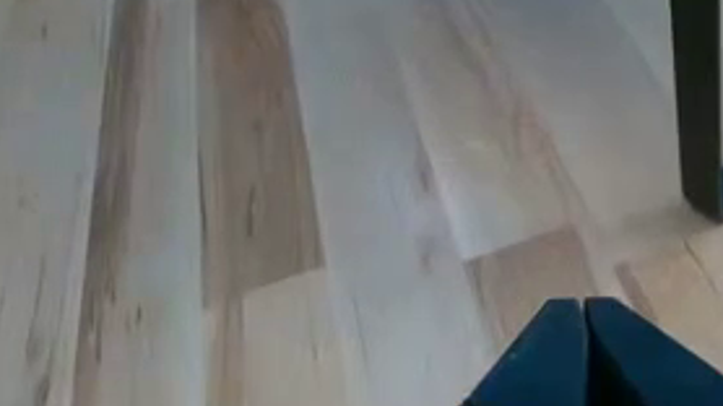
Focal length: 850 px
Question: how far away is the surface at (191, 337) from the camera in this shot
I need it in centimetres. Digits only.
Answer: 29.4

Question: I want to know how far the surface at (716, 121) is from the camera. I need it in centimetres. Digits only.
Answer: 21.8

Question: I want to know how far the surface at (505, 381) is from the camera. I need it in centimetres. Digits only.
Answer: 7.8

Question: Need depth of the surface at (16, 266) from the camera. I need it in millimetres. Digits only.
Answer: 346

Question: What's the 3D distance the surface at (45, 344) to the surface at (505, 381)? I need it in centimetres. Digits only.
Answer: 26.6

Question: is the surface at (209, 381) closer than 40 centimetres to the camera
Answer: yes

